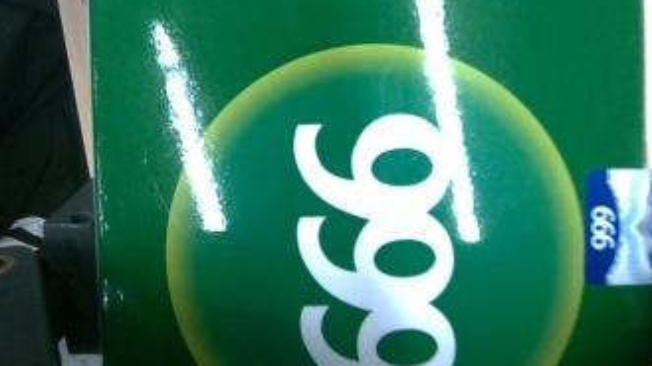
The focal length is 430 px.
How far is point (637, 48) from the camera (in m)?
0.064
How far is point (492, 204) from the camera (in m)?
0.063
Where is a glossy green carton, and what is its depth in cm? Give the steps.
Position in the image: (375, 188)
Endpoints: (95, 148), (642, 144)
Apparent size = sqrt((642 - 95)**2 + (148 - 144)**2) = 547 px
Actual size ~ 8.2 cm
Distance from the camera = focal length * actual size / apparent size = 430 * 8.2 / 547 = 6.4 cm
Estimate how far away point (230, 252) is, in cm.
6.4
